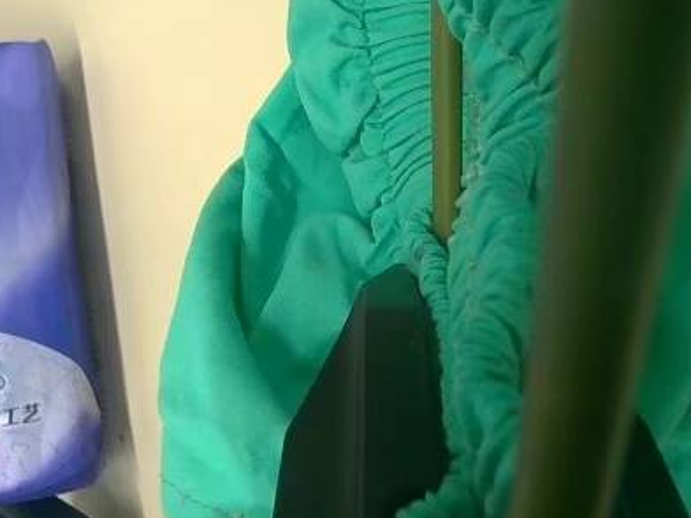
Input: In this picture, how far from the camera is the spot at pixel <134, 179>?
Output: Roughly 36.2 centimetres from the viewpoint.
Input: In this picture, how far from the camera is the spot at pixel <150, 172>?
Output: Roughly 34.7 centimetres from the viewpoint.
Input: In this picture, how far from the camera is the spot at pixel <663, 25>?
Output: Roughly 5.8 centimetres from the viewpoint.
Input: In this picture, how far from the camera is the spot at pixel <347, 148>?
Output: Roughly 12.3 centimetres from the viewpoint.
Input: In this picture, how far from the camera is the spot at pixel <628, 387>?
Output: Roughly 7.2 centimetres from the viewpoint.
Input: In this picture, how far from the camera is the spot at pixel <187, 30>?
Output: Roughly 30.5 centimetres from the viewpoint.
